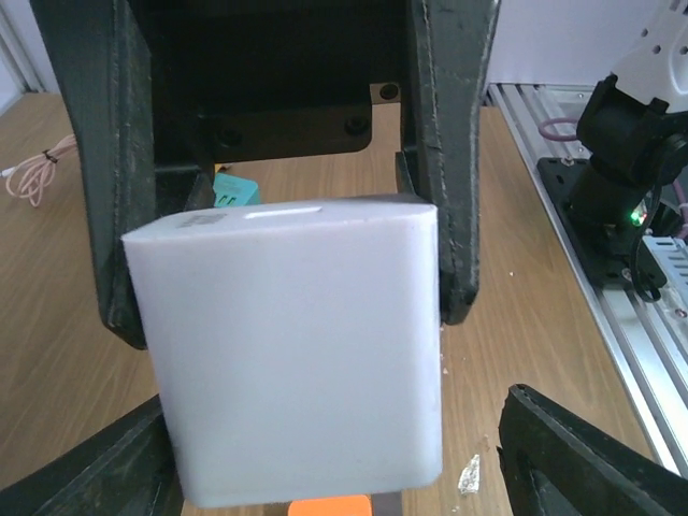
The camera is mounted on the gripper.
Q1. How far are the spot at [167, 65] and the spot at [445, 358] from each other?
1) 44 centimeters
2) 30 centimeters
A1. 2) 30 centimeters

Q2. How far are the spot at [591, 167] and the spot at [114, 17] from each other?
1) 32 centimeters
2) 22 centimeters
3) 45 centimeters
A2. 3) 45 centimeters

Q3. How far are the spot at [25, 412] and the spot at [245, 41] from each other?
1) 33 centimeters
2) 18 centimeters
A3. 1) 33 centimeters

